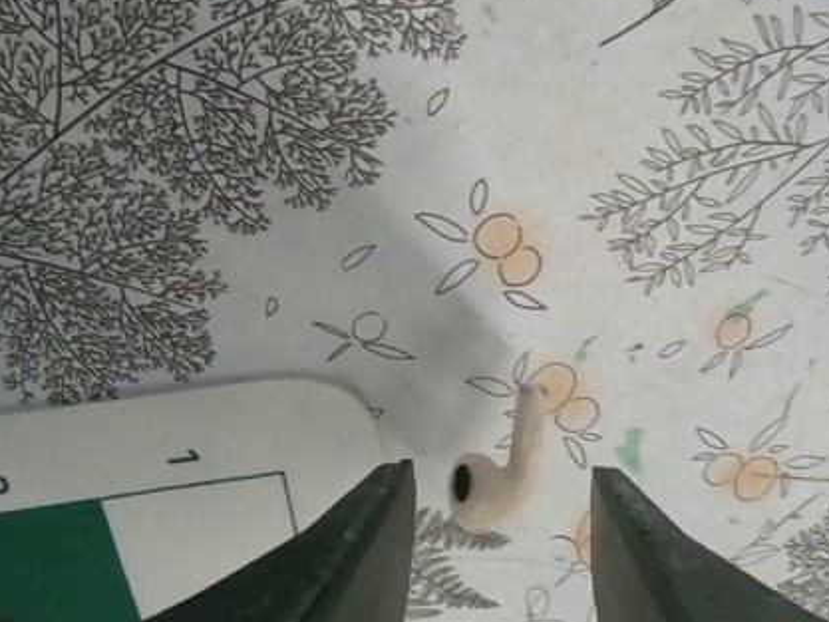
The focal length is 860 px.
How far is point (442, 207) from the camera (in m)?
0.165
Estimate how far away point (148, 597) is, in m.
0.189
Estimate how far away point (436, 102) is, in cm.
15.6
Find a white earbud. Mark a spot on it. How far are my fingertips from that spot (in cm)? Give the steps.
Where the fingertips would meet: at (498, 484), depth ≈ 14.9 cm
White earbud: at (486, 485), depth ≈ 19.5 cm
Forward = object depth - fingertip depth = 19.5 - 14.9 = 4.6 cm
Right of the fingertips ≈ -0.4 cm
Down from the fingertips ≈ 0.6 cm
Total distance = sqrt(forward^2 + right^2 + down^2) = sqrt(4.6^2 + (-0.4)^2 + 0.6^2) = 4.7 cm
